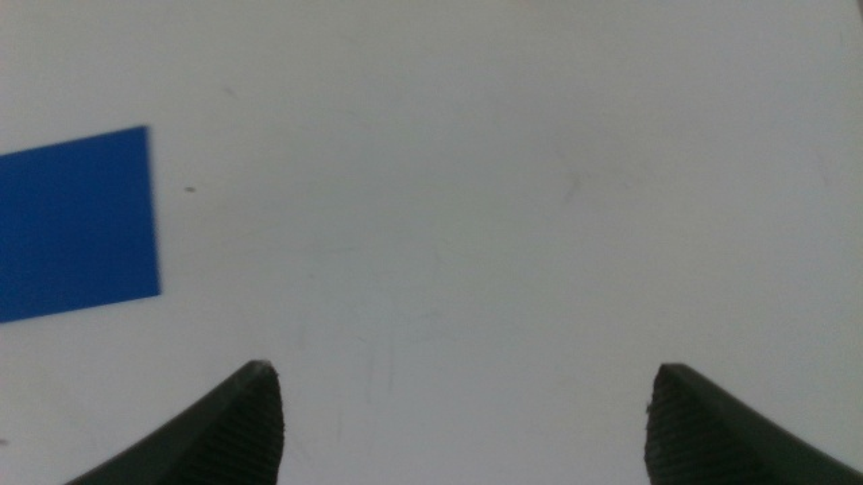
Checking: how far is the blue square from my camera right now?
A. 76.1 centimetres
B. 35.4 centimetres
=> B. 35.4 centimetres
